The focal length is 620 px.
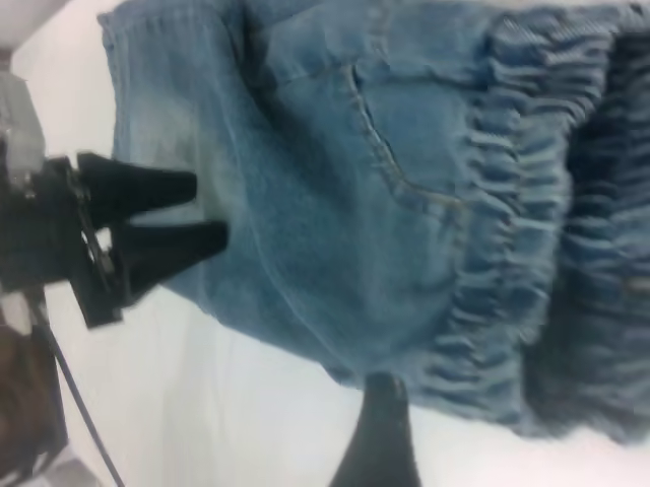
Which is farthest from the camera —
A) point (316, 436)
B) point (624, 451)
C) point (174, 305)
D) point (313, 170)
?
point (174, 305)

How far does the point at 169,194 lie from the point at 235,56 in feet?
0.36

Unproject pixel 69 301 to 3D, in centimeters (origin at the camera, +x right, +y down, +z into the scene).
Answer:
(-33.8, 7.0, 84.5)

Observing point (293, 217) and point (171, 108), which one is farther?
point (171, 108)

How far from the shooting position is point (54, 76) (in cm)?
74.9

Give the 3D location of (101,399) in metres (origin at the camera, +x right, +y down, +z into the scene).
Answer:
(-0.277, 0.191, 0.793)

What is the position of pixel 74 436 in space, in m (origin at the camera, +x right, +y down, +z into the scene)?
(-0.368, 0.282, 0.940)

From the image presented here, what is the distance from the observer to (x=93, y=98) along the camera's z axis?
2.147ft

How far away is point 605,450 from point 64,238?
0.28 m

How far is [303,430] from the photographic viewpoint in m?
0.42

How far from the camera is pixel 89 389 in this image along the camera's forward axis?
2.709ft

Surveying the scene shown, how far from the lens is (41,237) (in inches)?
12.91

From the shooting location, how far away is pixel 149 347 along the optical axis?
0.63 m

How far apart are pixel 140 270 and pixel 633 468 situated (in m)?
0.26

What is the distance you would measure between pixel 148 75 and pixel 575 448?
370mm

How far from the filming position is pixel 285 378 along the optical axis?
1.398ft

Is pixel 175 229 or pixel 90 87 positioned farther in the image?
pixel 90 87

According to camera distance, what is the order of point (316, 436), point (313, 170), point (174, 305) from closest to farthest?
point (313, 170) → point (316, 436) → point (174, 305)

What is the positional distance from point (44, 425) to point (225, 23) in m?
2.00

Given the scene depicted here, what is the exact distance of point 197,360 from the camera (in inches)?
21.18

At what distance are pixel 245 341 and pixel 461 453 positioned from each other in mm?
206

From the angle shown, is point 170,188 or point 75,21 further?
point 75,21

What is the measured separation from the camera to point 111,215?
1.260 ft
